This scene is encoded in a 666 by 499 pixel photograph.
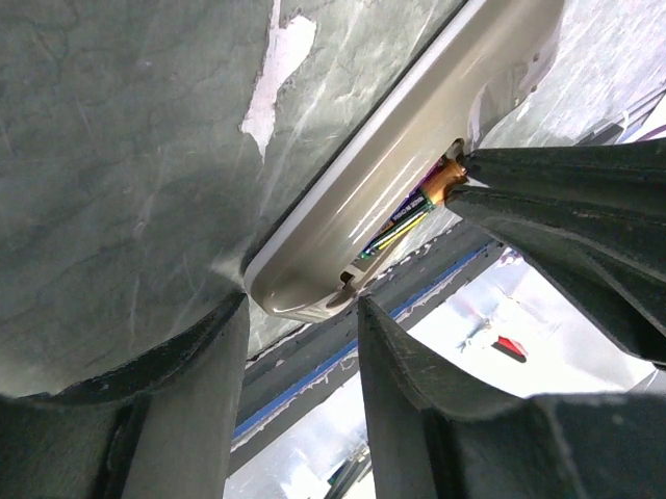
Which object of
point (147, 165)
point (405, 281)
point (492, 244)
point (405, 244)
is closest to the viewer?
point (147, 165)

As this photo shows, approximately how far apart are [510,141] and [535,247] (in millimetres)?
129

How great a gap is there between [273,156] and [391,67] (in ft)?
0.144

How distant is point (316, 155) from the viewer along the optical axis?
129 mm

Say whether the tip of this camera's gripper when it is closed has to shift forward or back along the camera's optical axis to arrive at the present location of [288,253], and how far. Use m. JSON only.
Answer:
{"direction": "back", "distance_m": 0.021}

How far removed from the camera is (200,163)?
0.099 meters

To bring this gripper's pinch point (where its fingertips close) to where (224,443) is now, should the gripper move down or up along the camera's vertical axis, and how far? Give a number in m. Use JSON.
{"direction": "down", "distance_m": 0.027}

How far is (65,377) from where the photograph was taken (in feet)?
0.367

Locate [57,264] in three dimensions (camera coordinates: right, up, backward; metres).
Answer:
(-0.056, -0.003, -0.089)

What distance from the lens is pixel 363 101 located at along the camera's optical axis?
0.422 feet

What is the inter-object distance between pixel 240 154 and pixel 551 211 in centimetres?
8.0

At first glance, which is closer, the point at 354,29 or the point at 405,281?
the point at 354,29

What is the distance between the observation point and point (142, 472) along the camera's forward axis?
0.058 metres

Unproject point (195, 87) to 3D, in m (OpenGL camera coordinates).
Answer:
(-0.027, 0.031, -0.086)

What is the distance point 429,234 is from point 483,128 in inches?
4.48

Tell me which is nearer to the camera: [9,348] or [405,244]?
[9,348]

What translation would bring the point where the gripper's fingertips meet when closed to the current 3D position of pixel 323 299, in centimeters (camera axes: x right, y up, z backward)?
(0.7, 0.2, 0.6)

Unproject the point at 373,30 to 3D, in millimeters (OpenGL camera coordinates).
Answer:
(10, 55, -112)

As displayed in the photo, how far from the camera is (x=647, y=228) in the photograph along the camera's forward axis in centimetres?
10.4

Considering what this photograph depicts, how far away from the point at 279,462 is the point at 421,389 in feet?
1.022

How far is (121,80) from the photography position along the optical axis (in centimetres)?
7.5

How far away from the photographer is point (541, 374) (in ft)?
3.147

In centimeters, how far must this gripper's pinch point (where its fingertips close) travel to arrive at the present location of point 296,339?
6.3

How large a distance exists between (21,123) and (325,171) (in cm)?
8.3

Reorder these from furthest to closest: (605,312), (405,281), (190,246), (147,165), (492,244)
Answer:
1. (492,244)
2. (405,281)
3. (605,312)
4. (190,246)
5. (147,165)

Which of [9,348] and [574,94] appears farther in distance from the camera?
[574,94]

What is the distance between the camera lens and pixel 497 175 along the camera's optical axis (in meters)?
0.133
